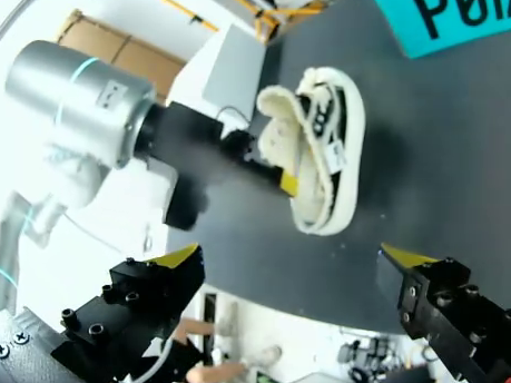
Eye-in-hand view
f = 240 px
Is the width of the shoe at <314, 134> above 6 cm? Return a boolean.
true

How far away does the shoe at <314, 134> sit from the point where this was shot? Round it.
about 27 cm

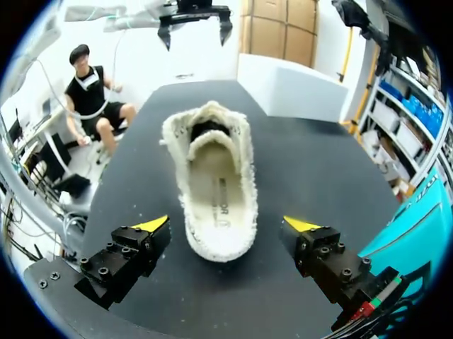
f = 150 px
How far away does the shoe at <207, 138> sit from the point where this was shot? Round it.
about 15 cm

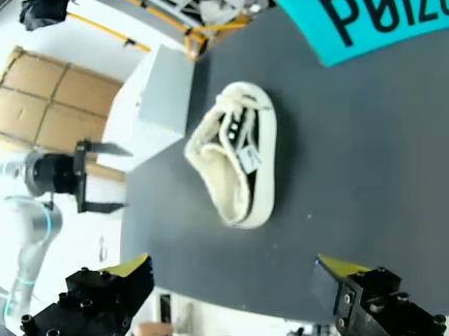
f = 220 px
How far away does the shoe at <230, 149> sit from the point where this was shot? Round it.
about 28 cm

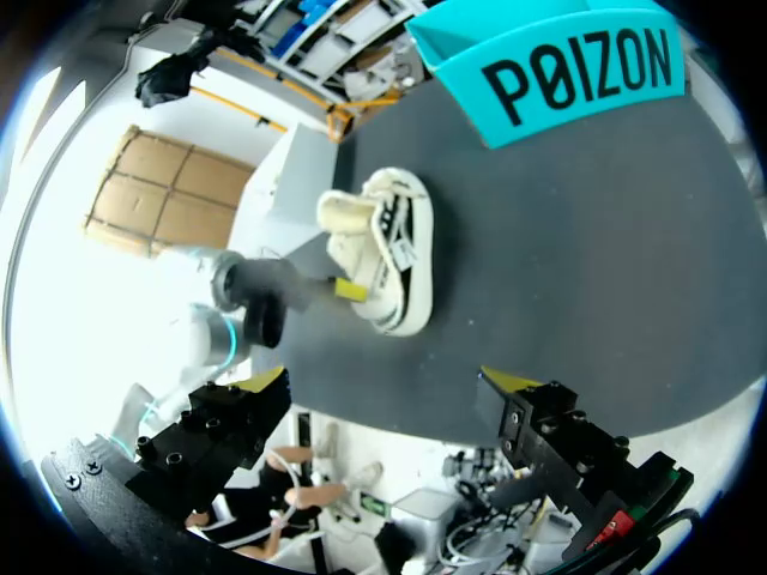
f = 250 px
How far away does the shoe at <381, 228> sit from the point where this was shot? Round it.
about 29 cm

